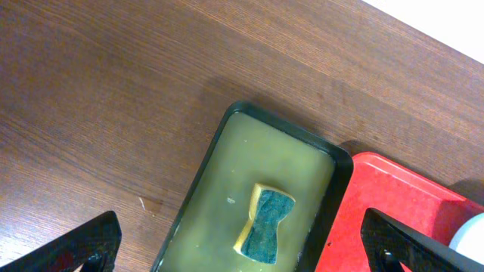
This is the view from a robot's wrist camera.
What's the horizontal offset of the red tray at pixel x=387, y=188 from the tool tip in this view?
right: 22.5 centimetres
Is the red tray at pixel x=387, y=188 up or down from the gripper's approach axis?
down
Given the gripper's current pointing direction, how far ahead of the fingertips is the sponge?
~17.7 centimetres
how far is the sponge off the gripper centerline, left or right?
right: 4.0 centimetres
